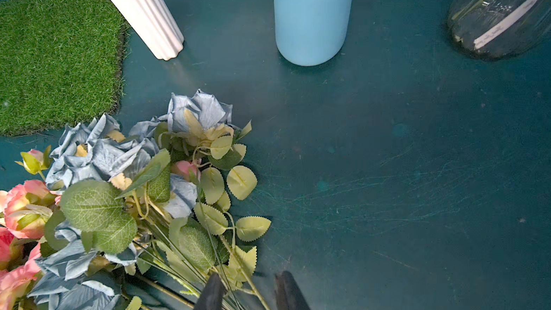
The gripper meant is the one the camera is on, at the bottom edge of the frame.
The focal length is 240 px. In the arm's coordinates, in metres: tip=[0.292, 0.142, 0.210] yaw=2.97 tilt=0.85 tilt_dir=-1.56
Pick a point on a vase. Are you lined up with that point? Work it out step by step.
Vase: at (521, 4)
Going straight down, the gripper lands at: (279, 266)
Error right in the picture ≈ 0.246 m
Error up in the picture ≈ 0.222 m
Picture right, in the arm's axes = (cos(yaw), sin(yaw)) = (cos(2.97), sin(2.97)) = (-0.985, 0.171)
Picture up, in the arm's axes = (-sin(yaw), cos(yaw)) = (-0.171, -0.985)
Move = error right × picture right + error up × picture up = 0.246 × (-0.985, 0.171) + 0.222 × (-0.171, -0.985) = (-0.280, -0.177) m
Goal = tip + move = (0.292, 0.142) + (-0.280, -0.177) = (0.012, -0.035) m
Length of the move = √((-0.280)² + (-0.177)²) = 0.331 m
Lined up (within 0.02 m)? 0.331 ≥ 0.02, so no
